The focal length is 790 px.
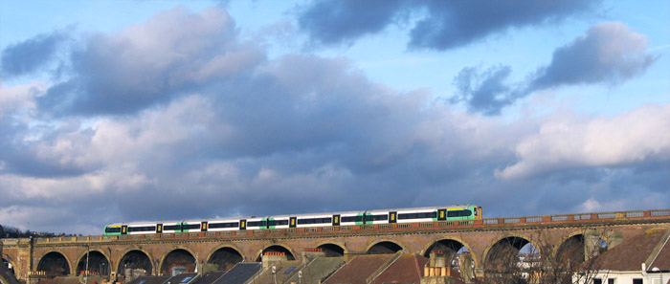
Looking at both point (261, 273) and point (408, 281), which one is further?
point (261, 273)

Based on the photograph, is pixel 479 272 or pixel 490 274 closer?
pixel 490 274

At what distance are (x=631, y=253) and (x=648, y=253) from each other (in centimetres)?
158

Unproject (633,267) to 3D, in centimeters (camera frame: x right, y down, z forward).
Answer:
(2237, 941, 5953)

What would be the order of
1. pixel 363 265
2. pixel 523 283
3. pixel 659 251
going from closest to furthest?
pixel 523 283 → pixel 659 251 → pixel 363 265

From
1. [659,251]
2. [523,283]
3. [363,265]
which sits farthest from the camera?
[363,265]

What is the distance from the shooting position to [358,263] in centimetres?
7225

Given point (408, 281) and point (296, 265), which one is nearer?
point (408, 281)

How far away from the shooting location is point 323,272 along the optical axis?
73.1 meters

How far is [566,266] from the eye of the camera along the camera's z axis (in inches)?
1941

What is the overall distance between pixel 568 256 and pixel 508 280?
10.1m

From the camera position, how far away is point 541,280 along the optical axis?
51.0 meters

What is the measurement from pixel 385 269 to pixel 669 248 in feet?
73.8

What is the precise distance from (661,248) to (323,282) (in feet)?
91.8

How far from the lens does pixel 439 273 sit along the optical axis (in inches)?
1966

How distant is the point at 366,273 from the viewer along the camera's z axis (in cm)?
6819

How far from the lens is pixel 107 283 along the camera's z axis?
77.8 meters

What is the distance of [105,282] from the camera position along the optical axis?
258 feet

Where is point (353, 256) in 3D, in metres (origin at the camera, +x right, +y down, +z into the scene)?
(1.77, 10.89, 75.25)

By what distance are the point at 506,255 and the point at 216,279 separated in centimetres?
3244

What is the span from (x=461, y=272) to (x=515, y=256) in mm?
5251

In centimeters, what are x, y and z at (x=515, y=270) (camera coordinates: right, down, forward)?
(1126, 800, 4953)

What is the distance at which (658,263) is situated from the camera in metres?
58.5
